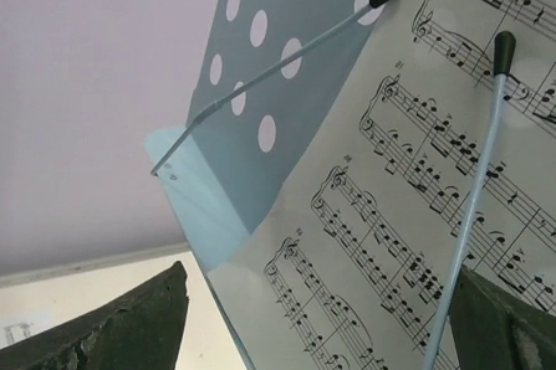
- gripper to the page at pixel <531, 162>: go left or go right?
- Right
- Along the approach axis, how far is the page at pixel <531, 162> ahead of the jaws? In millimetres, please.
- 19 mm
